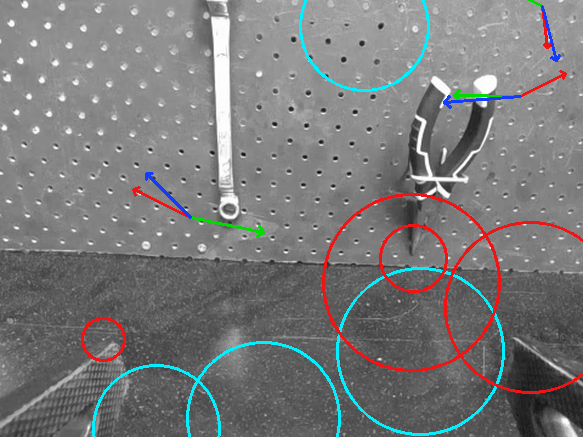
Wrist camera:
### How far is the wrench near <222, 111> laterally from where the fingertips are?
Left: 8.3 centimetres.

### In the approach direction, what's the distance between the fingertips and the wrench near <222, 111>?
24.8 centimetres.

